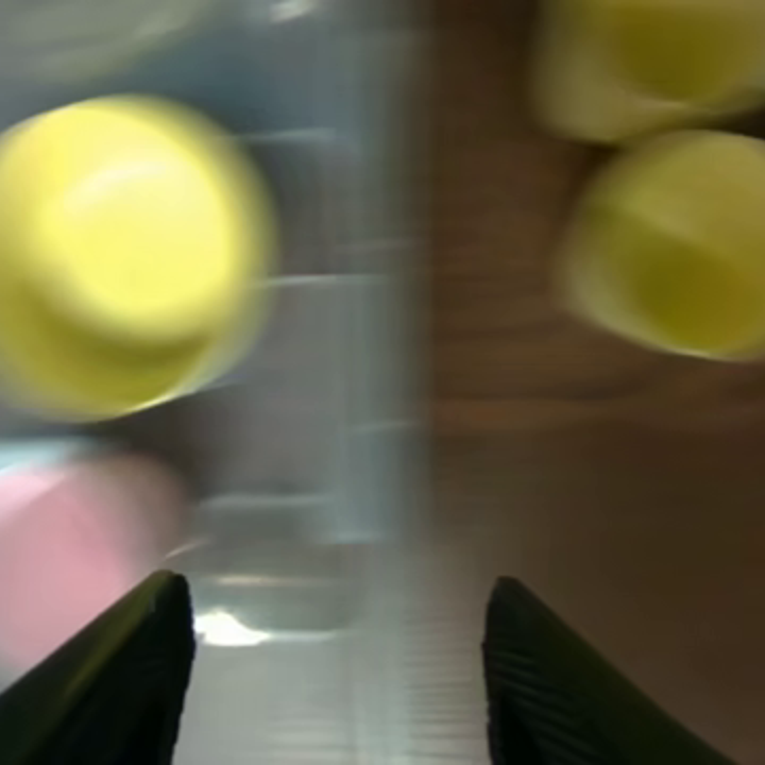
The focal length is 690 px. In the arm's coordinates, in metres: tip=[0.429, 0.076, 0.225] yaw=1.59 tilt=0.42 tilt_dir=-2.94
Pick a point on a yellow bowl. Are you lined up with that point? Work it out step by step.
Yellow bowl: at (107, 230)
Going straight down, the gripper lands at: (370, 444)
Offset right in the image ≈ -0.119 m
Offset up in the image ≈ 0.097 m
Image right, in the arm's axes = (cos(yaw), sin(yaw)) = (cos(1.59), sin(1.59)) = (-0.019, 1.000)
Image up, in the arm's axes = (-sin(yaw), cos(yaw)) = (-1.000, -0.019)
Move = offset right · image right + offset up · image up = -0.119 · (-0.019, 1.000) + 0.097 · (-1.000, -0.019) = (-0.095, -0.121) m
Target = tip + move = (0.429, 0.076) + (-0.095, -0.121) = (0.334, -0.045) m
Length of the move = √((-0.095)² + (-0.121)²) = 0.154 m
Lined up (within 0.02 m)? 0.154 ≥ 0.02, so no
